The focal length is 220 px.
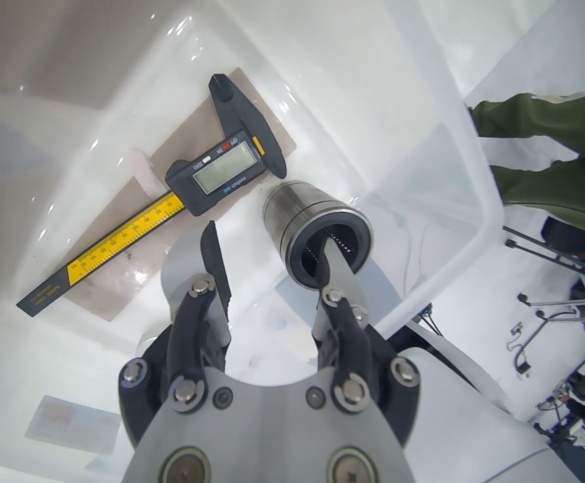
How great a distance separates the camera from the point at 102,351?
19.9 cm

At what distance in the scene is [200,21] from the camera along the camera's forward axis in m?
0.12

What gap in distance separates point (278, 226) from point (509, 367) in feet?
11.35

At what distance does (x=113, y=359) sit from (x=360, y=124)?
0.31 meters

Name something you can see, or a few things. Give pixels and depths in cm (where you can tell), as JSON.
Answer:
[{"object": "clear plastic bin", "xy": [479, 196]}, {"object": "steel linear bearing", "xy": [293, 206], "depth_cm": 12.6}, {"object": "black-and-yellow digital caliper", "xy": [218, 170], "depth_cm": 13.9}]

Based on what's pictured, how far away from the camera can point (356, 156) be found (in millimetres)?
173

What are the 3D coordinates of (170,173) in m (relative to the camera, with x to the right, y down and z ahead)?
(-0.067, -0.044, 0.135)

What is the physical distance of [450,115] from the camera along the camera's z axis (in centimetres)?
7.6

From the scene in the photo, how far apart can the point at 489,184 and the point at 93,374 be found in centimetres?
34.3

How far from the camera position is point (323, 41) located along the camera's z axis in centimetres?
13.6

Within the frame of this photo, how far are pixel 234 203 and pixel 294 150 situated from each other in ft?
0.20

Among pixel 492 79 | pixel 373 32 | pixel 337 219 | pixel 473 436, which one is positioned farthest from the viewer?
pixel 492 79

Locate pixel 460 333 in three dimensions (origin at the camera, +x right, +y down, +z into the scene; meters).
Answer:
(1.365, 0.666, 1.552)

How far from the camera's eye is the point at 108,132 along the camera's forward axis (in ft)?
0.43

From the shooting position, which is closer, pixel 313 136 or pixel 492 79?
pixel 313 136

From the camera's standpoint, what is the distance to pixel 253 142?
13.8 cm

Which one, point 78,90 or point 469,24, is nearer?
point 78,90

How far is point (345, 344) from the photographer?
0.241 ft
